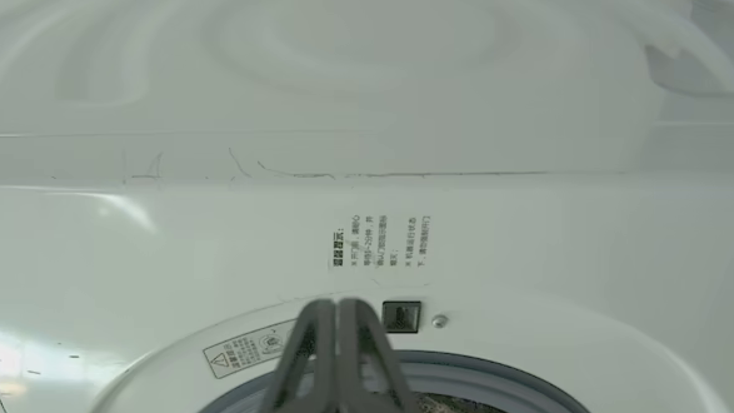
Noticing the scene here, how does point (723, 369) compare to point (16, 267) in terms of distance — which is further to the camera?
point (723, 369)

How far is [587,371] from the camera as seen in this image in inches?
15.06

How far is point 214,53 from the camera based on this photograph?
17.57 inches

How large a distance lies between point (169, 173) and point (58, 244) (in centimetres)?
7.0

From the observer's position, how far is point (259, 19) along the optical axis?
0.54 m

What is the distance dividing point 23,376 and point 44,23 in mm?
295

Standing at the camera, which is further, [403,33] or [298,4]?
[298,4]

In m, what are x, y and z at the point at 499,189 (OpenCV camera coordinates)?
(0.061, -0.007, 0.292)

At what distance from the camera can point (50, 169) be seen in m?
0.29

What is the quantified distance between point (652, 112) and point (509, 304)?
13.2cm

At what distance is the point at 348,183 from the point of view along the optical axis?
286mm

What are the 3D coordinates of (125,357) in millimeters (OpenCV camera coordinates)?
(-137, 85, 334)

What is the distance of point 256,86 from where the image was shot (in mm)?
387

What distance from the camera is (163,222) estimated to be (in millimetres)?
290

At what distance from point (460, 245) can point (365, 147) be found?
0.07m

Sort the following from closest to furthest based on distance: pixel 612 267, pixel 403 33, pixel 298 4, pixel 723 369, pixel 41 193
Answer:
pixel 41 193 → pixel 612 267 → pixel 723 369 → pixel 403 33 → pixel 298 4

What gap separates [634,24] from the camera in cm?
53.5

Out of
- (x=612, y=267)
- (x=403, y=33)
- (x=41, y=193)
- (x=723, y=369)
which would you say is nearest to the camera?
(x=41, y=193)

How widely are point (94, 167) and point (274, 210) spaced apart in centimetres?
8.9

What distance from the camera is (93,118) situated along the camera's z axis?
0.34 m

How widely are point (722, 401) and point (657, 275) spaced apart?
11.8 centimetres

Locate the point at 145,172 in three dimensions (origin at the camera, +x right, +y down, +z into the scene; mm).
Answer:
(-104, -16, 287)
